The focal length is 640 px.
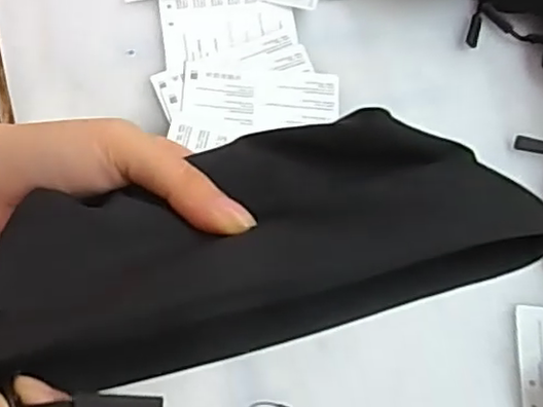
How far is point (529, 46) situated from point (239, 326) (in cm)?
35.7

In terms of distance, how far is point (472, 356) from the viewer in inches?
16.37

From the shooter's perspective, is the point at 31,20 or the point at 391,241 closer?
the point at 391,241

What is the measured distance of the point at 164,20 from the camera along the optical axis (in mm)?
420

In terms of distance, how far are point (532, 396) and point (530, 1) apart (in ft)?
0.82

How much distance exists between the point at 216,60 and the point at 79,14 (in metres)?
0.10

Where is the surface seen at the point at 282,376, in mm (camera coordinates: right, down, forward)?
(4, 98, 390)

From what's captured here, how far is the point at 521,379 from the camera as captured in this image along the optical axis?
421mm

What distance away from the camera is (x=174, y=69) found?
0.41m

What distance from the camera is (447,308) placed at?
0.42 metres

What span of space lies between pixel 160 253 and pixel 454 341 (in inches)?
9.86

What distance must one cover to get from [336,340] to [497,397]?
9.6cm

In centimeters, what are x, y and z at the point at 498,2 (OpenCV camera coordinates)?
(15.3, -14.0, 46.2)

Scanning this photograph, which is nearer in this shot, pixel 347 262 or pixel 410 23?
pixel 347 262

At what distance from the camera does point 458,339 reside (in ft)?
1.36

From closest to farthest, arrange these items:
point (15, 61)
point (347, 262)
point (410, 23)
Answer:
1. point (347, 262)
2. point (15, 61)
3. point (410, 23)

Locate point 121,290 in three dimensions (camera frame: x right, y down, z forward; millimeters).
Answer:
(-48, 28, 205)

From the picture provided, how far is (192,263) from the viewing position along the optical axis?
21.5 cm

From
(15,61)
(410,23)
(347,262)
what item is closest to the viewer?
(347,262)

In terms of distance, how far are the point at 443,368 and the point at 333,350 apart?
6.4cm

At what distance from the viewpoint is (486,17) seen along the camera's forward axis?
46.8cm

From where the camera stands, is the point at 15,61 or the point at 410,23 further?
the point at 410,23

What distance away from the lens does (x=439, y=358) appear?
41.0cm
